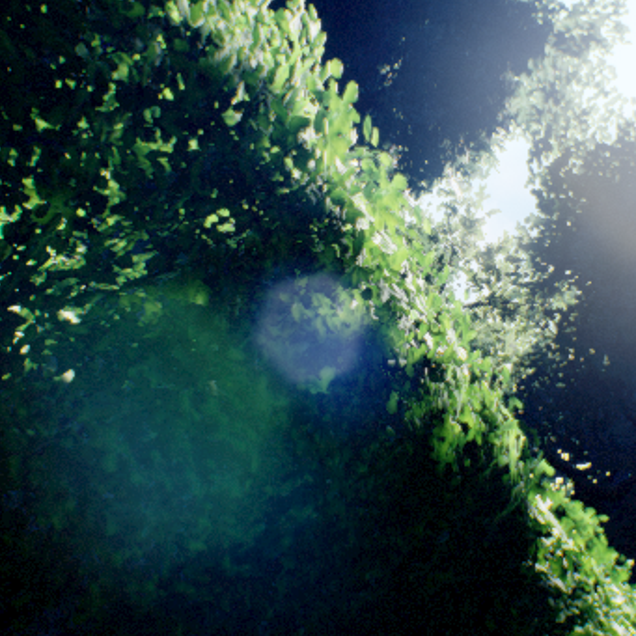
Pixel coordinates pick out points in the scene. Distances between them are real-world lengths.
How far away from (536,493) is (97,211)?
9.10 feet

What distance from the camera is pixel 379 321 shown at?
2.50m

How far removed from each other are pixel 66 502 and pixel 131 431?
0.97 ft

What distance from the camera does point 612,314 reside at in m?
18.2

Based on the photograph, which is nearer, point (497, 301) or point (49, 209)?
point (49, 209)

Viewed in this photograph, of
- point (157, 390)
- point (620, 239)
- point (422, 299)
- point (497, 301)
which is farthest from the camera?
point (497, 301)

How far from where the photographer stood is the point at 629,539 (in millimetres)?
22158

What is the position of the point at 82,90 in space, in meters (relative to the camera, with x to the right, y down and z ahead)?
(-0.58, -0.58, 1.59)

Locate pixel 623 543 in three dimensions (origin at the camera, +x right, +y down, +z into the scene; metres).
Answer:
(11.86, 8.71, 22.19)

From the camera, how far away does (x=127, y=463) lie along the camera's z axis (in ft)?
7.90

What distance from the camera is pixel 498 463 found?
10.2 ft

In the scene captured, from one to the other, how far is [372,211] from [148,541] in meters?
1.49

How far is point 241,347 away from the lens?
2086 millimetres

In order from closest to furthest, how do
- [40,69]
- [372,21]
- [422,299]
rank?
[40,69]
[422,299]
[372,21]

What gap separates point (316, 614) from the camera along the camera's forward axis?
3048mm

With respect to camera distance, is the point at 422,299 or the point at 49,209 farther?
the point at 422,299

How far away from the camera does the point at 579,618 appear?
3.11 m

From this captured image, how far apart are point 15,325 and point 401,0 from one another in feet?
128

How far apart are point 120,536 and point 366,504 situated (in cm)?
185

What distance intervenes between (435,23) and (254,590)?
36567 millimetres

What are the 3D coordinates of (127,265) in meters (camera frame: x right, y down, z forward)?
(-0.61, -0.18, 2.10)

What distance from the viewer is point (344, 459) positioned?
2404mm

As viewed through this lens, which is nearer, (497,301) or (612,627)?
(612,627)
